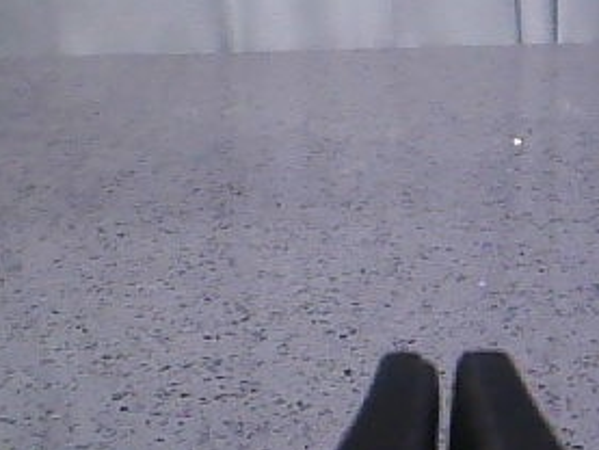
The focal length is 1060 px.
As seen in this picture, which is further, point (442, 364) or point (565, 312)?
point (565, 312)

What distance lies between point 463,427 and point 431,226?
33.7 centimetres

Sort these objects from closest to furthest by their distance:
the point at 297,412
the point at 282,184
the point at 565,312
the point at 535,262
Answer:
the point at 297,412 → the point at 565,312 → the point at 535,262 → the point at 282,184

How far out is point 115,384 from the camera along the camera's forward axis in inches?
13.55

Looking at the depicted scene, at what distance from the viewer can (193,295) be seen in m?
0.396

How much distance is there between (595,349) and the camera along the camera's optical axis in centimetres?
33.5

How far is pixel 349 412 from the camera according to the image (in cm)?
31.7

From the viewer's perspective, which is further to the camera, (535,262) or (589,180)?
(589,180)

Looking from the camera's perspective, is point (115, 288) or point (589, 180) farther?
point (589, 180)

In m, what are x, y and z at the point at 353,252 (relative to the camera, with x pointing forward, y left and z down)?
(0.419, -0.021, 0.011)

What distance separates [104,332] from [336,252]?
0.093 m

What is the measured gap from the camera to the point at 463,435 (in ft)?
0.326

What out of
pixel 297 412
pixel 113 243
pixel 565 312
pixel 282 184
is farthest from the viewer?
pixel 282 184

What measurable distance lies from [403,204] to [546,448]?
1.217ft

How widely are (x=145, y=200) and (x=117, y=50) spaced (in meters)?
0.279

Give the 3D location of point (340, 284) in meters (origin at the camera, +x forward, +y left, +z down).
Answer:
(0.392, -0.015, 0.022)

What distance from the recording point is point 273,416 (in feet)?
1.047

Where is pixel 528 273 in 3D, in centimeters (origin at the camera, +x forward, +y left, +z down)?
(38.8, -8.4, 1.8)

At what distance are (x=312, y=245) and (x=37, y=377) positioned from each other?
118mm

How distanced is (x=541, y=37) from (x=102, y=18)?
11.65 inches

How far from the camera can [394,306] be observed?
0.375 m

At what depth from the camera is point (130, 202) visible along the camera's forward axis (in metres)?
0.485

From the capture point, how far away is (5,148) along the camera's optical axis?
22.36 inches
